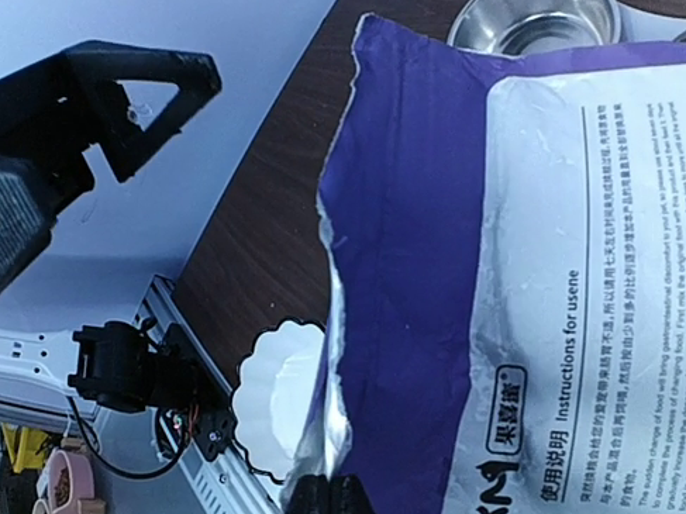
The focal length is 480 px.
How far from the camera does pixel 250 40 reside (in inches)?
24.47

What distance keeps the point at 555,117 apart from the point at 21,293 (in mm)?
675

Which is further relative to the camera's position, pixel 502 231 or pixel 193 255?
pixel 193 255

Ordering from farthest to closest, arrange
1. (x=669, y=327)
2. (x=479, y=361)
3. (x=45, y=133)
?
(x=45, y=133) > (x=479, y=361) > (x=669, y=327)

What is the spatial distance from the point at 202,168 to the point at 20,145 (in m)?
0.510

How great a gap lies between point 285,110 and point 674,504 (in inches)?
22.93

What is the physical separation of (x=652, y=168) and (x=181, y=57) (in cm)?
16.6

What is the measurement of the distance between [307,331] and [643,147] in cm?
30.6

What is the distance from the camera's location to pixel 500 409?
132 mm

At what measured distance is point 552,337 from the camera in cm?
13.0

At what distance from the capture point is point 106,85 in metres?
0.177

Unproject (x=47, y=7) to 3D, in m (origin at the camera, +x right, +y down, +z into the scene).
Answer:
(-0.356, -0.300, 0.445)

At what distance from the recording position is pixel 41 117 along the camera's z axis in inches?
6.67

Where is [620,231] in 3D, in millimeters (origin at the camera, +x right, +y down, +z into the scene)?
(82, -7, 125)

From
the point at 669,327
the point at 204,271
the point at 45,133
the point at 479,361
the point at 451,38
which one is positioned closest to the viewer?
the point at 669,327

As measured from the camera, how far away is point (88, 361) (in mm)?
416

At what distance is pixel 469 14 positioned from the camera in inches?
13.47

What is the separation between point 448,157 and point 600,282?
0.060 m

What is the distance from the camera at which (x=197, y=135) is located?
63.5cm

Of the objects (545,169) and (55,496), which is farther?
(55,496)

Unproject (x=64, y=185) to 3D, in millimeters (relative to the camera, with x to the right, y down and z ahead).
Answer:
(-126, -32, 189)

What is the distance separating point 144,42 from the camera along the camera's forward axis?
0.540m
